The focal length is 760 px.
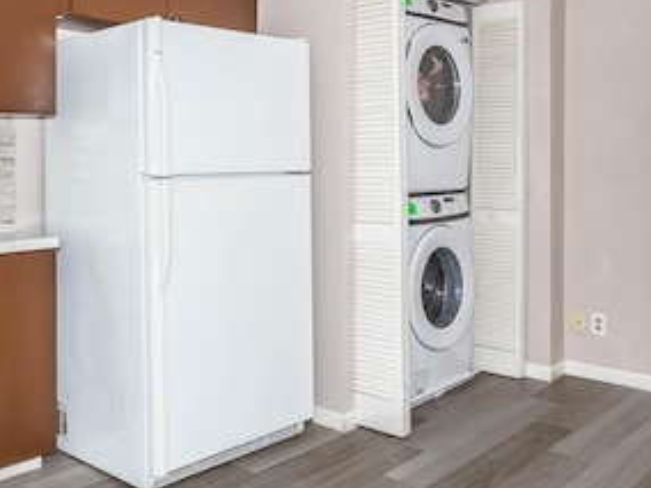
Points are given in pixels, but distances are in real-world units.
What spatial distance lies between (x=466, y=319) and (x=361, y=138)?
4.06 ft

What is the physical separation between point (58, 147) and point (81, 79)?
0.33 metres

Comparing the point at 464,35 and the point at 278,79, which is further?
the point at 464,35

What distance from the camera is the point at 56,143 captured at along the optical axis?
3.05 meters

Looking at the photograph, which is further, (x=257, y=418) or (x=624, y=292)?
(x=624, y=292)

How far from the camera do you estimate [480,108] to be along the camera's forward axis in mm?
4268

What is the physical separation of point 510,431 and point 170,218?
5.94 ft

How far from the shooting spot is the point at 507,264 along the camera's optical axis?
4.25 meters

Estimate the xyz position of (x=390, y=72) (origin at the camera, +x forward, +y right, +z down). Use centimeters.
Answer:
(328, 28, -75)

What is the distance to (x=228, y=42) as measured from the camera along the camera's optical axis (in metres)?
2.88

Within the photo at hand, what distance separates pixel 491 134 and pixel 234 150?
184cm

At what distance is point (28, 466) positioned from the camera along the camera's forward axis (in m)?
2.95

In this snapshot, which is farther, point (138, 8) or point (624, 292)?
point (624, 292)

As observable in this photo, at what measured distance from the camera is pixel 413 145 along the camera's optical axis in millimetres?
3658

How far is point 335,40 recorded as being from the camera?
11.0 feet

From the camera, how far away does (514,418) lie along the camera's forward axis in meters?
3.63

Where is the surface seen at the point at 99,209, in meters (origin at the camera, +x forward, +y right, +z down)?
(2.86, -0.86, -0.13)

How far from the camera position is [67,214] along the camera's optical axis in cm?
301

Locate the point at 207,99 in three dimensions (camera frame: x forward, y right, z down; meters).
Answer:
(2.81, -0.44, -0.54)

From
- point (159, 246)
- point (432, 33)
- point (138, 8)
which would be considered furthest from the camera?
point (432, 33)

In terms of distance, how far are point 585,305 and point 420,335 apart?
3.56 feet

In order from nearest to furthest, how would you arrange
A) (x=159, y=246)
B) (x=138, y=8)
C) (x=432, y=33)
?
(x=159, y=246), (x=138, y=8), (x=432, y=33)

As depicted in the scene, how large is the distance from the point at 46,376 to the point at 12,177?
0.84m
